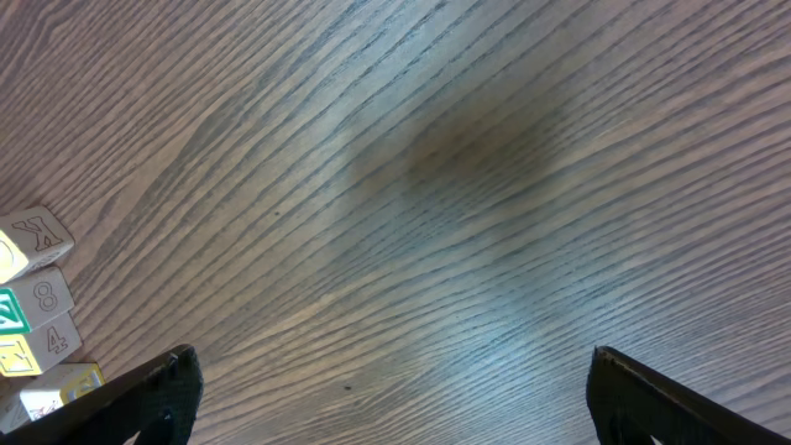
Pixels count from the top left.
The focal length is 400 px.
The cream cube @ column 37, row 350 lands on which side, right or left, if the image is flipped top-to-bottom?
A) left B) right
A
On a round trip from its current spot to the cream cube @ column 37, row 350 and back, does the gripper's return leg head left in the camera view?
A) no B) yes
A
